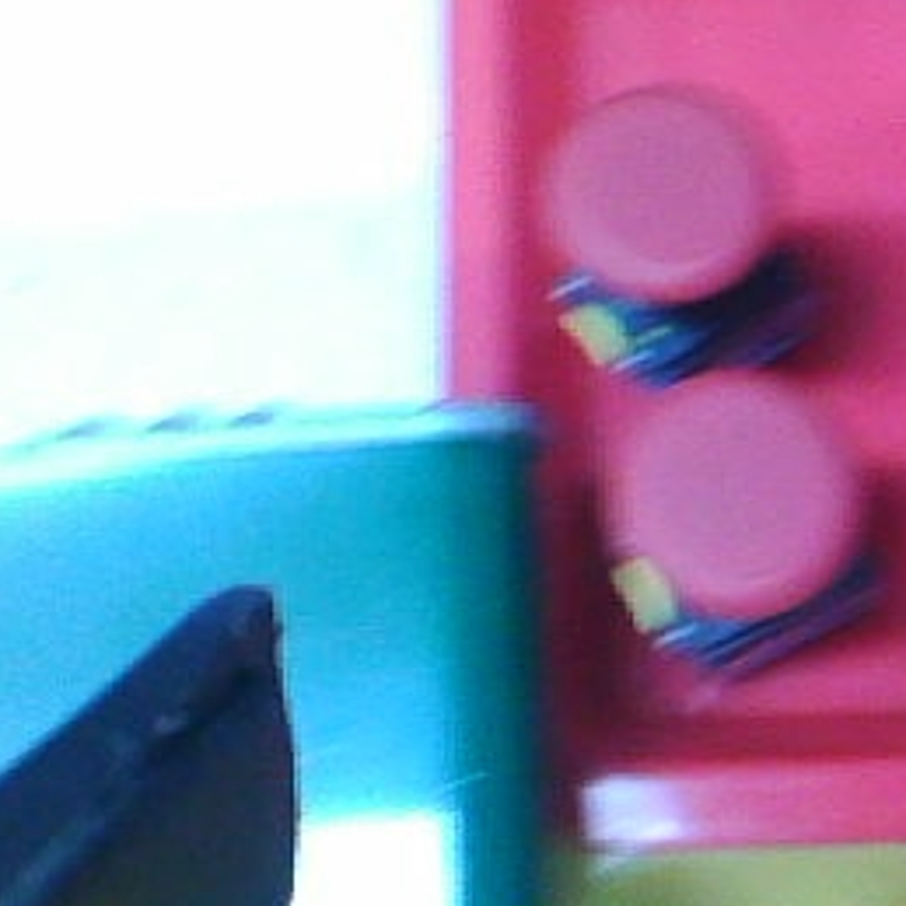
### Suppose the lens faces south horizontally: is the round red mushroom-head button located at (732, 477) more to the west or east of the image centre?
west

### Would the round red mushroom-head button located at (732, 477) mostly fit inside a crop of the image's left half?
no

